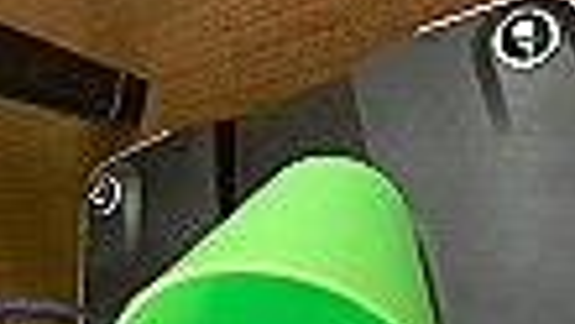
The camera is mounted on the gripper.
How far off is the surface at (420, 227) from whoever took this picture? No need to be exact. 416 millimetres
Say which is nearer to the lens: the surface at (420, 7) or the surface at (389, 164). the surface at (389, 164)
Determine the distance from the surface at (420, 227) to the surface at (196, 201). No need to be exact. 274 millimetres
From this vantage point, how far off is the surface at (493, 310)? No need to be exact. 365 millimetres
What's the camera depth reading for the surface at (311, 49)? No need to be exact. 751 millimetres
i need the depth for the surface at (363, 96)
No need to be exact. 488 millimetres
The surface at (196, 201) — depth? No need to be exact. 571 millimetres
I'm wondering how far the surface at (311, 49) is from the surface at (493, 310). No need to be exact. 506 millimetres
